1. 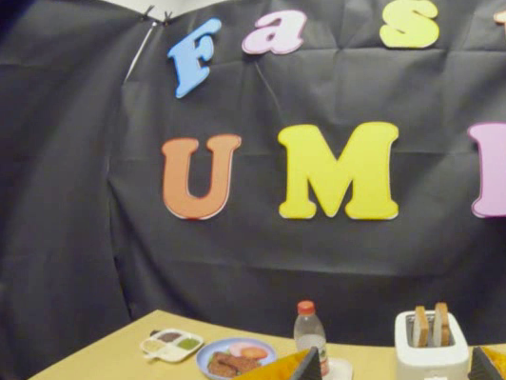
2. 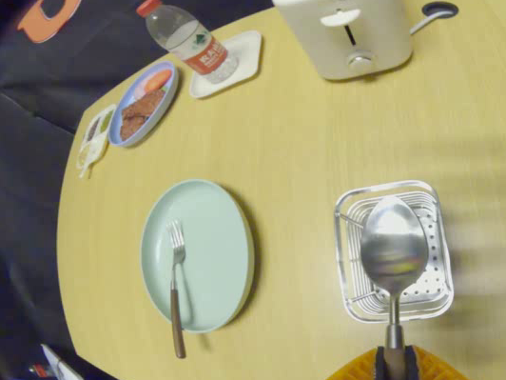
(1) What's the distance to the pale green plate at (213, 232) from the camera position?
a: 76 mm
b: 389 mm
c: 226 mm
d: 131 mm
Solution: b
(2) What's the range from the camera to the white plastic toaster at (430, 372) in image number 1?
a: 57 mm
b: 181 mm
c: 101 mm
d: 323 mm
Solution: d
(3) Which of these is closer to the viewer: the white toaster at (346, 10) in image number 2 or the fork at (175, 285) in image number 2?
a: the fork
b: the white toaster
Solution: b
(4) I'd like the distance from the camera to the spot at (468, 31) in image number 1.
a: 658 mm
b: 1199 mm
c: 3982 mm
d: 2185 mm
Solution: a
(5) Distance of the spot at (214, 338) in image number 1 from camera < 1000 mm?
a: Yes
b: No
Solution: a
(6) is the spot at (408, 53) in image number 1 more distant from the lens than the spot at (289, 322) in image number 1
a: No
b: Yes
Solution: a
